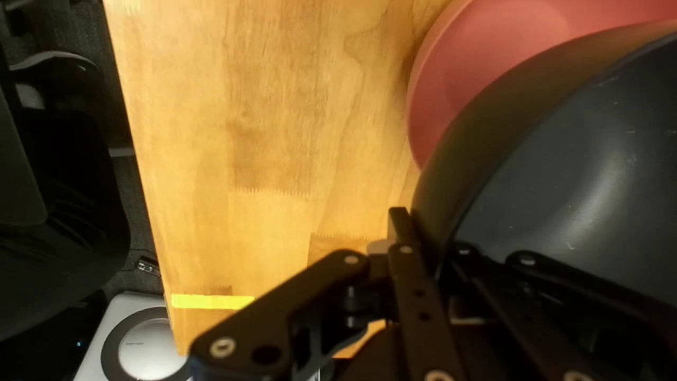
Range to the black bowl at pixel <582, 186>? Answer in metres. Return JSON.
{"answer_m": 0.190}

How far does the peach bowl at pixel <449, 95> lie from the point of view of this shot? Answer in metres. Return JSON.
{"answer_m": 0.294}

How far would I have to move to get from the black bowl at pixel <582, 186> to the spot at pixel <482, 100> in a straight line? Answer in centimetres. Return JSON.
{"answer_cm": 9.4}

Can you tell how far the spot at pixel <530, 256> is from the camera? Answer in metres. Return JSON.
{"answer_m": 0.122}

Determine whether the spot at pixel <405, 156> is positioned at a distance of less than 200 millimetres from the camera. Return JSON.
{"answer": false}

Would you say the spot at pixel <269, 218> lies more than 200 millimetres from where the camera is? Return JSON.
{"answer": true}

